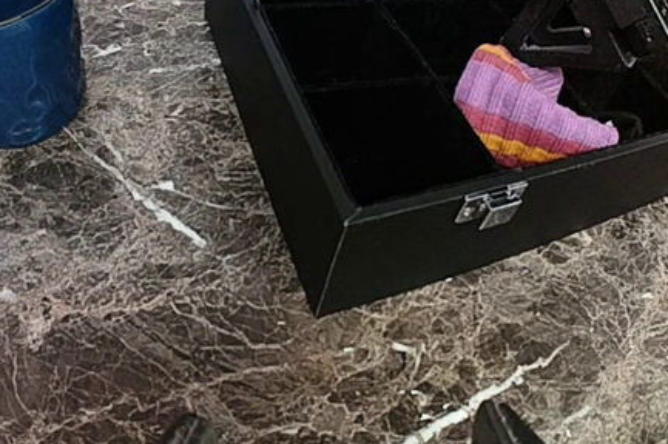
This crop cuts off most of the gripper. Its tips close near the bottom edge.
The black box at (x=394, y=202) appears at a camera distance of 184 millimeters.
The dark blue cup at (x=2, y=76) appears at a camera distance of 221 millimeters.
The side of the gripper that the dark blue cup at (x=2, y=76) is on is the left.
